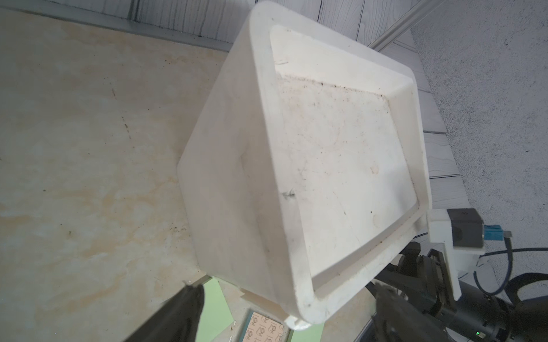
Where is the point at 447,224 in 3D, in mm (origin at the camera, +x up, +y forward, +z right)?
(-51, 187, 175)

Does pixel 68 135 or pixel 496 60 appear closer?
pixel 68 135

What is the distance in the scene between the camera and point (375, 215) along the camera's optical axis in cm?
20.4

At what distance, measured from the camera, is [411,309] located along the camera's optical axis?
0.070 m

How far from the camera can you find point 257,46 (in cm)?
11.5

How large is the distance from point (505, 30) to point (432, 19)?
0.556 ft

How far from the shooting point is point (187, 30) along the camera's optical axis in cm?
41.6

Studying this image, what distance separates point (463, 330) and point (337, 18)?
0.631 meters

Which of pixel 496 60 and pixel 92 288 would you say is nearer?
pixel 92 288

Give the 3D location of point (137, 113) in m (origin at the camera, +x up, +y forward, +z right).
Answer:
(0.085, 0.323, -0.218)

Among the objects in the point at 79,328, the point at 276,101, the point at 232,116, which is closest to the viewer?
the point at 276,101

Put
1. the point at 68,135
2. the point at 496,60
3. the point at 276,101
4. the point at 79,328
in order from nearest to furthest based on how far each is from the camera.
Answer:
the point at 276,101, the point at 79,328, the point at 68,135, the point at 496,60

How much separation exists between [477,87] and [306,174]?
67.1cm

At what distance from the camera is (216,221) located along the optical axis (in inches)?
7.87

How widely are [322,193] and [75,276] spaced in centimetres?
31.2

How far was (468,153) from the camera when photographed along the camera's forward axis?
0.551 meters

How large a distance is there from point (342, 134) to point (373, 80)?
0.258ft

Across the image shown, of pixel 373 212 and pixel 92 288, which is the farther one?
pixel 92 288

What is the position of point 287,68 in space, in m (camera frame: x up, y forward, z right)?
(0.080, 0.165, 0.012)

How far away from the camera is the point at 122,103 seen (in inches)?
12.40

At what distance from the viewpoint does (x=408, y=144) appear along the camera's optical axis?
0.264 meters

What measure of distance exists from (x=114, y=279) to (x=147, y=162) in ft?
0.515

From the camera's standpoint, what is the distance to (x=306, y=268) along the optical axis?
0.117 metres
